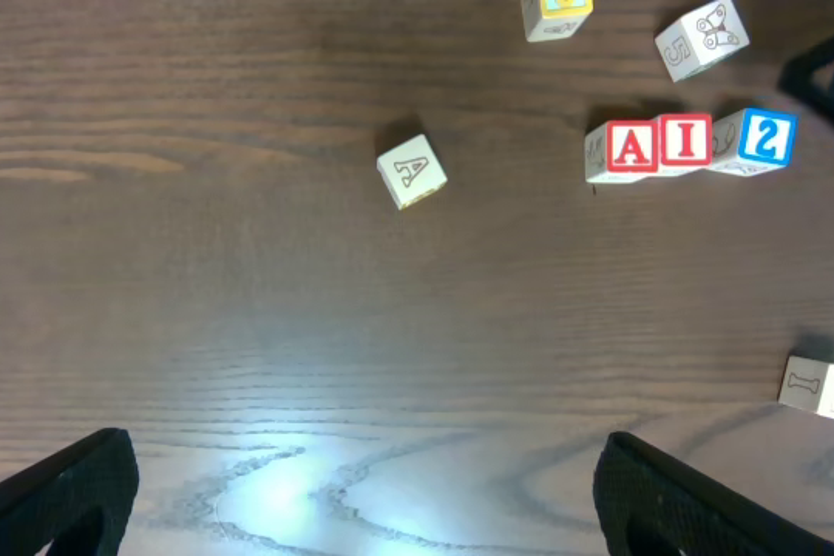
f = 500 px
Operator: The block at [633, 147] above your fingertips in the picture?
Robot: yes
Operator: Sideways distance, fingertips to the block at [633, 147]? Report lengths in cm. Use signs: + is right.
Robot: 15.5
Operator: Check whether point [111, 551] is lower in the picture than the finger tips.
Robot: yes
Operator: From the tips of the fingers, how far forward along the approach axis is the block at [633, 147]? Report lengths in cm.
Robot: 21.6
